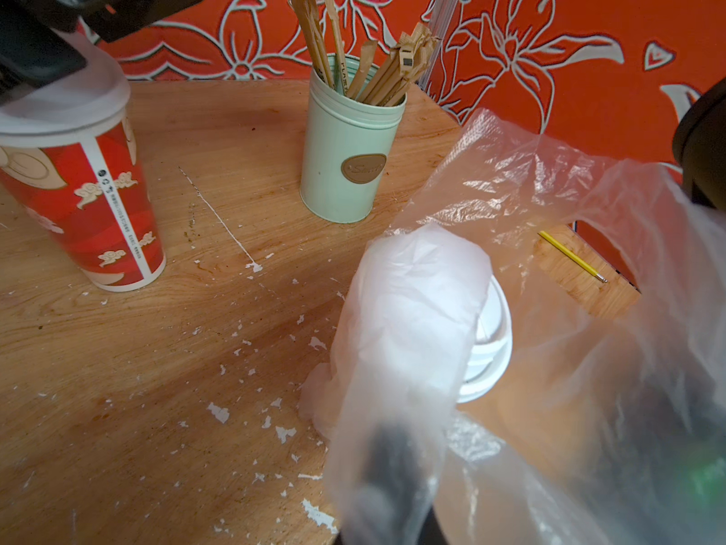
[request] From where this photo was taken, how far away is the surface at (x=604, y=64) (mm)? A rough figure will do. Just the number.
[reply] 485
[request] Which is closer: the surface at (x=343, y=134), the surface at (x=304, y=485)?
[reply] surface at (x=304, y=485)
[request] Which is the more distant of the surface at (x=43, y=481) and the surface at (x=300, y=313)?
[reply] surface at (x=300, y=313)
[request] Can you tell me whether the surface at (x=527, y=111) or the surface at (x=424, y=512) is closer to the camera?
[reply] surface at (x=424, y=512)
